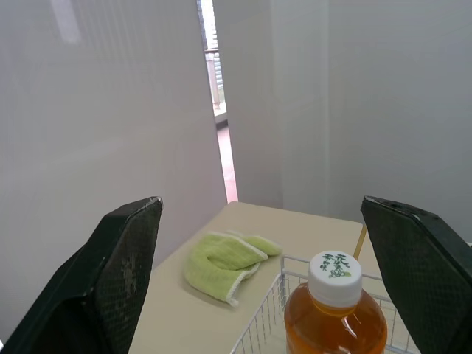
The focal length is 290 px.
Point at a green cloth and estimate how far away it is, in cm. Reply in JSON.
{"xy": [223, 259], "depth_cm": 54.2}
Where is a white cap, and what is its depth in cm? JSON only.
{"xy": [335, 274], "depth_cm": 16.2}
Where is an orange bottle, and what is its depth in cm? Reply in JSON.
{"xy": [333, 317], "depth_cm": 17.4}
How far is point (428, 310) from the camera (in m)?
0.069
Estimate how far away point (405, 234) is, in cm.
7.6
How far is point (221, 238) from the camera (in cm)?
58.0
